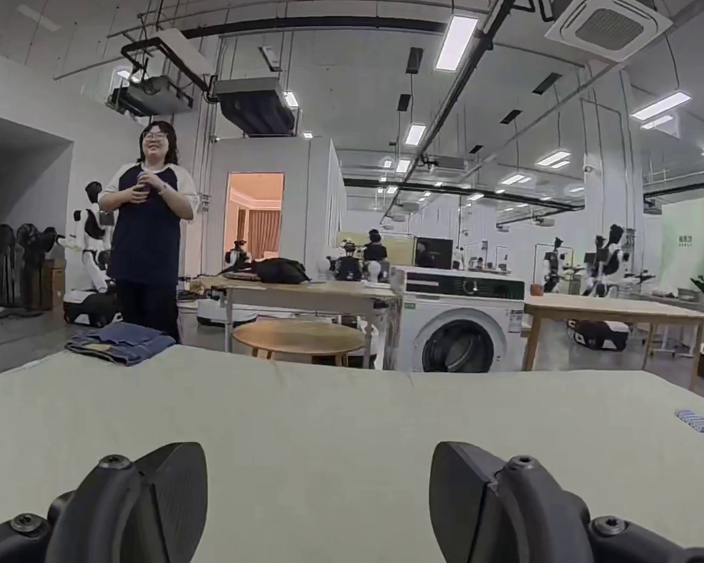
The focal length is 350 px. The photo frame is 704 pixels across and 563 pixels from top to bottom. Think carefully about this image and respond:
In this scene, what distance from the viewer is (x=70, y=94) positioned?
128.60 inches

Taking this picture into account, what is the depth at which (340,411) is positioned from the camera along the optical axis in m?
0.69

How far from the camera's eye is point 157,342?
91.8 cm

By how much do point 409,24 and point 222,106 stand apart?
324.9cm

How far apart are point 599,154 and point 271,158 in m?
6.44

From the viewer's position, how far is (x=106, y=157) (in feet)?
13.80

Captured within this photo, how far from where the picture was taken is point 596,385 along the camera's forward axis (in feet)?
2.94

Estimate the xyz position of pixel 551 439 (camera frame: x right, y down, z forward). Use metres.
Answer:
(0.406, 0.308, 0.583)

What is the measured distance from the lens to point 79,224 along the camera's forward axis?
2.78 m

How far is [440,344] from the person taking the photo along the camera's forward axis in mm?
1573

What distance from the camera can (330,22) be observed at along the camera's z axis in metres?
3.36

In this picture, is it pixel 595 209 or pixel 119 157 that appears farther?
pixel 595 209

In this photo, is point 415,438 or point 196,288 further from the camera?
point 196,288

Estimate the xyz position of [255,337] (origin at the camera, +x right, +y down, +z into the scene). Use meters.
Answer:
(-0.508, 0.295, 1.774)

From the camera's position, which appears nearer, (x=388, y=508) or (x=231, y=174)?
(x=388, y=508)

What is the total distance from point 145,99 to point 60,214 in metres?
2.40

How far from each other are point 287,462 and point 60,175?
5.24 metres

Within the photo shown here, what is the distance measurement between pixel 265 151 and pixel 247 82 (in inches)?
65.00

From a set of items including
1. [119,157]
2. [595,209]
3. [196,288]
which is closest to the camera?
[196,288]

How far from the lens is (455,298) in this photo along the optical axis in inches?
59.04

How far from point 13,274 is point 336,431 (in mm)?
4961

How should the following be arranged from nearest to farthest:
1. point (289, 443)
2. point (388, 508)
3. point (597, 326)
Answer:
point (388, 508), point (289, 443), point (597, 326)

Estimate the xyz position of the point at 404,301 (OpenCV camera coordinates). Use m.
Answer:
(0.230, 0.087, 1.508)
